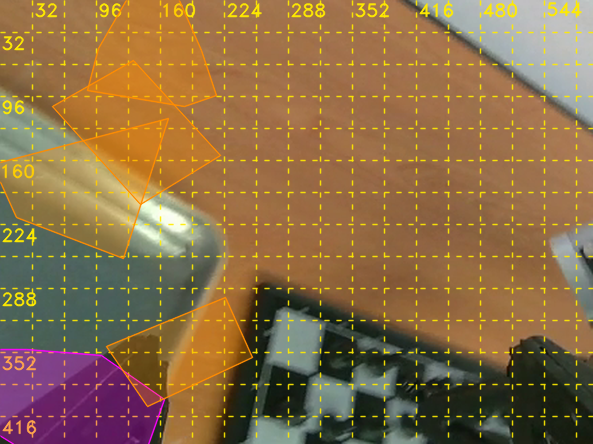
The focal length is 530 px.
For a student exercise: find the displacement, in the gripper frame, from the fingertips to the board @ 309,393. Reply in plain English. Shift 0.017 m left, 0.182 m down and 0.165 m forward.
